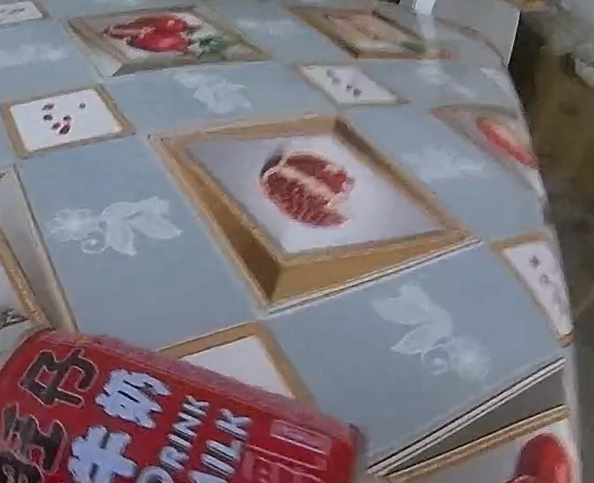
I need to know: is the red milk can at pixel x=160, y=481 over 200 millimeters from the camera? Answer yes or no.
no
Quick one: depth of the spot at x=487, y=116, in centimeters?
42.3
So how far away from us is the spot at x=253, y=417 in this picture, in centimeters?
11.8
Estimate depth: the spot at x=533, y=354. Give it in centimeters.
24.1
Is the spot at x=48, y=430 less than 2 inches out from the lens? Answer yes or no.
no
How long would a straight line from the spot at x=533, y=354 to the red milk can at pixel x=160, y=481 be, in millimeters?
200
